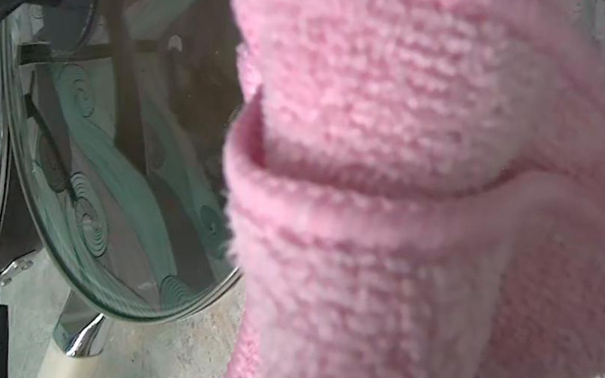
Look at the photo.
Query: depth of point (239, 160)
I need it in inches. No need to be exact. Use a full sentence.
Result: In this image, the depth of point (239, 160) is roughly 3 inches.
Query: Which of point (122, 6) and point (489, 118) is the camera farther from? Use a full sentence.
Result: Out of point (122, 6) and point (489, 118), the one further from the camera is point (122, 6).
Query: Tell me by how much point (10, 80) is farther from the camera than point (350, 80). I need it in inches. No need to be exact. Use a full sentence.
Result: Compared with point (350, 80), point (10, 80) is farther from the lens by 9 inches.
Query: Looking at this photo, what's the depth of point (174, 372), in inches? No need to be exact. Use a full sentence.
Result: The camera's distance to point (174, 372) comes out to 17 inches.
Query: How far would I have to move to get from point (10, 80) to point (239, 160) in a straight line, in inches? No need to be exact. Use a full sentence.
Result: Taking depth into account, point (10, 80) and point (239, 160) are 11 inches apart.
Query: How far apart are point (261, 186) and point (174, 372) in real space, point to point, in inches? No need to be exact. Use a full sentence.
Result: distance from point (261, 186) to point (174, 372) is roughly 16 inches
